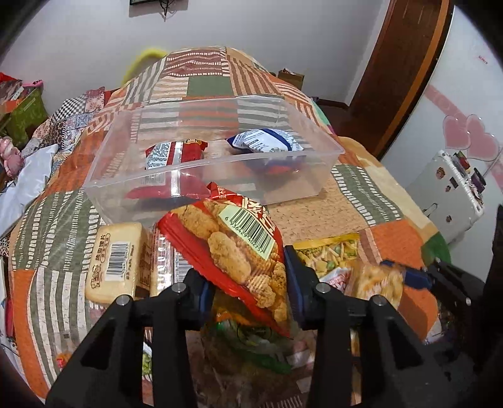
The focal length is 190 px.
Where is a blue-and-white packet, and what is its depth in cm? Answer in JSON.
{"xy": [267, 141], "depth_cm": 23.6}
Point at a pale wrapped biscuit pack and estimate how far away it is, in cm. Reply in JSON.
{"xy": [113, 260], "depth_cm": 12.0}
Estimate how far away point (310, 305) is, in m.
0.070
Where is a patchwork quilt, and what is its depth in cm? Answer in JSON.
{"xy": [362, 201], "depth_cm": 24.4}
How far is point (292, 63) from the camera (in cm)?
142.0
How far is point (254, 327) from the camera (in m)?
0.105
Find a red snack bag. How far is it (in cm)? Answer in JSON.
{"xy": [239, 248], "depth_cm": 9.2}
